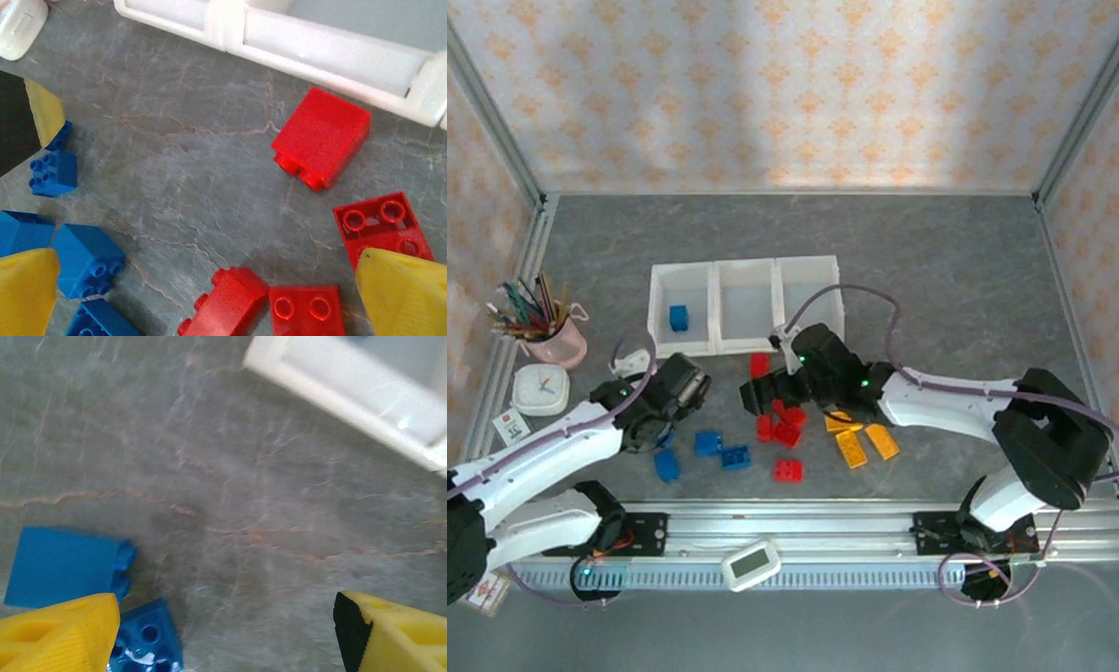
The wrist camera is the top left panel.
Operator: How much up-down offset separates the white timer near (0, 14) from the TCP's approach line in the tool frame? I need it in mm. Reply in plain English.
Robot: Offset is 67 mm up.
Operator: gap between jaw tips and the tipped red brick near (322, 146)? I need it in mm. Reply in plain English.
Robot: 81 mm from the fingertips.
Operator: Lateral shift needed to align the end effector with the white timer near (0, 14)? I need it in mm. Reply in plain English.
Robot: That's 241 mm left.
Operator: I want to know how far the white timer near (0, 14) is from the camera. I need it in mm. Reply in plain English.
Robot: Around 341 mm.
